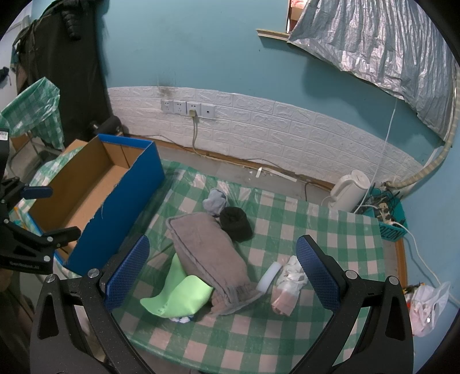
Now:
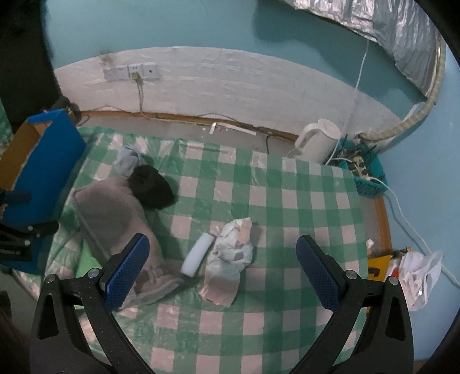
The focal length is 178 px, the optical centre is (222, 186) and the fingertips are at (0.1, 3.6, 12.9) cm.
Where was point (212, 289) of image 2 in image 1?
[282, 302]
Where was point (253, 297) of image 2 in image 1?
[304, 310]
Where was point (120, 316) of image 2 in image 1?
[199, 325]
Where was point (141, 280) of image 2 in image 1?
[239, 292]
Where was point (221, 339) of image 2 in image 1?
[279, 341]
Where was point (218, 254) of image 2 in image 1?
[288, 276]
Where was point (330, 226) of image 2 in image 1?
[359, 261]
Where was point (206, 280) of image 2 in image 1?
[275, 296]
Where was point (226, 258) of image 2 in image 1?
[293, 279]
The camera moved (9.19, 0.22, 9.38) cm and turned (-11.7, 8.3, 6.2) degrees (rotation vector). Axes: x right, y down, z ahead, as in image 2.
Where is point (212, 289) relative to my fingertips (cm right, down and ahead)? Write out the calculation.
In image 1: (282, 302)
Lens distortion: too large to triangulate
Depth by eye ≈ 19.3 cm
Right of the camera ≈ -1.2 cm
Down from the camera ≈ 12.8 cm
From the fingertips = (right, down, depth) − fingertips = (-1.2, 12.8, 19.3) − (0.1, 3.6, 12.9) = (-1.3, 9.2, 6.4) cm
Is that point where the fingertips would close? no
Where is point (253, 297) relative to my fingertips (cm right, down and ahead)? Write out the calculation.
In image 1: (304, 310)
Lens distortion: too large to triangulate
Depth by eye ≈ 21.7 cm
Right of the camera ≈ 4.5 cm
Down from the camera ≈ 15.9 cm
From the fingertips = (right, down, depth) − fingertips = (4.5, 15.9, 21.7) − (0.1, 3.6, 12.9) = (4.4, 12.3, 8.8) cm
Is that point where the fingertips would close? no
